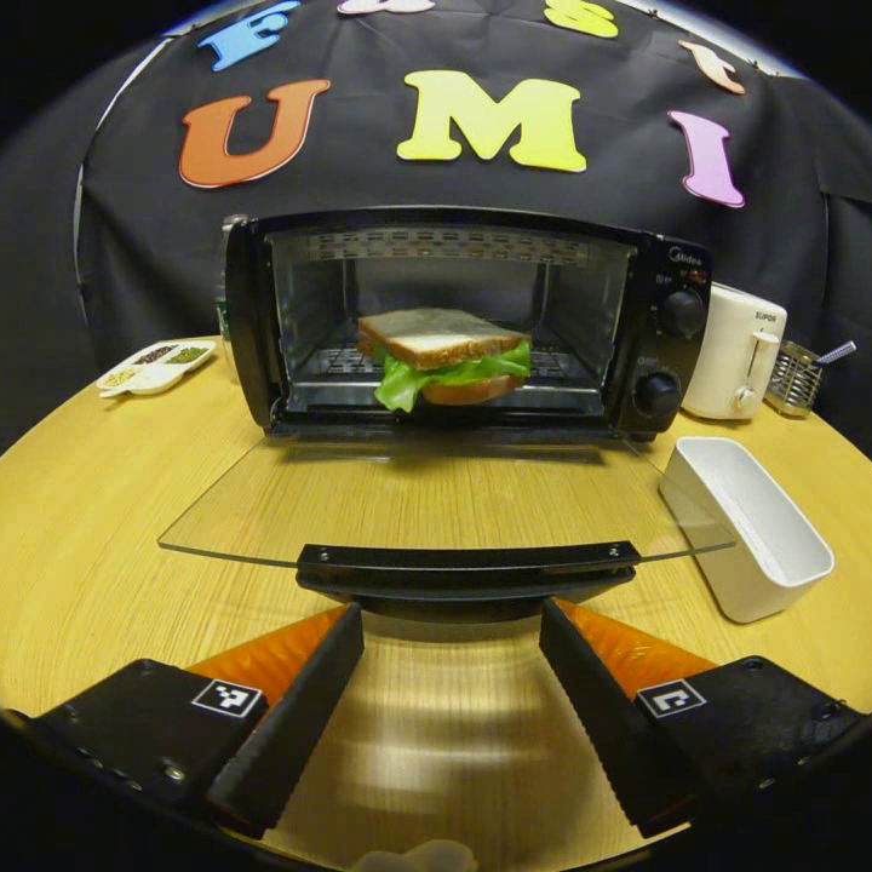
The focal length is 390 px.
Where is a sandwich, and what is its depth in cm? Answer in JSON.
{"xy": [454, 359], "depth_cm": 25.0}
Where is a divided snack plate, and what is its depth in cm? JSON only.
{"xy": [158, 373], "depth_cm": 36.7}
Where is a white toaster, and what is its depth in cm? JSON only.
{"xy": [745, 325], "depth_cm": 27.5}
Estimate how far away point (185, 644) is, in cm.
13.3
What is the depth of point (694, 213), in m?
0.502
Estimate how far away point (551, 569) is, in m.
0.137
